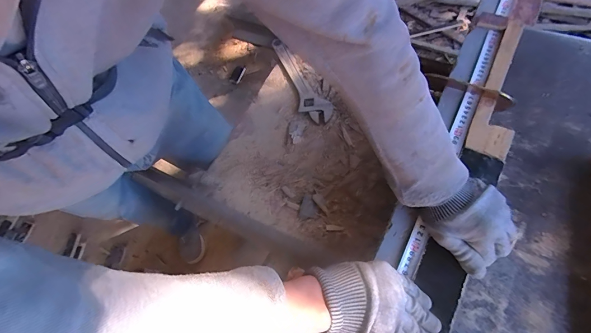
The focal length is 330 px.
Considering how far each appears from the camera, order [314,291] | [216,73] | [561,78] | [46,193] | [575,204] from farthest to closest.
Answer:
[216,73] → [561,78] → [575,204] → [46,193] → [314,291]

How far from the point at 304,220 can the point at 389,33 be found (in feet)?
1.262

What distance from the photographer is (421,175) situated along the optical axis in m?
0.423

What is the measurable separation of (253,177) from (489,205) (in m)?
0.436

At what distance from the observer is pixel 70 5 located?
215 millimetres

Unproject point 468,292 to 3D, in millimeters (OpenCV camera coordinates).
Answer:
(252, 183, 478)

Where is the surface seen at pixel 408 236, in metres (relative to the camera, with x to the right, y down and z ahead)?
(0.162, 0.100, 0.470)

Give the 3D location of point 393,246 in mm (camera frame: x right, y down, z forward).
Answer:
(140, 115, 469)

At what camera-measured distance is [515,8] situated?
0.672 metres

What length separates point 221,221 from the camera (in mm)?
671

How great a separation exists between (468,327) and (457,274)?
83 mm

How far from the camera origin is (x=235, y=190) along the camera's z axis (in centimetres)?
67.9

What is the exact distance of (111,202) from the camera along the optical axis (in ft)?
2.150

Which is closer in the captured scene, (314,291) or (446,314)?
(314,291)

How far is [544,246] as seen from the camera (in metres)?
0.487

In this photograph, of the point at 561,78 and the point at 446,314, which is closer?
the point at 446,314

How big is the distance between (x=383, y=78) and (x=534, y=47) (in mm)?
498

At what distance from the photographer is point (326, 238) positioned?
59.7 centimetres

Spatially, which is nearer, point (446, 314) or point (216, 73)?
point (446, 314)

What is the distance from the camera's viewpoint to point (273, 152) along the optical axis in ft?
2.393

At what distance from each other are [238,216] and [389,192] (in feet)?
0.952

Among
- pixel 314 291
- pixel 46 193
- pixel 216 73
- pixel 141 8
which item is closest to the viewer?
pixel 141 8
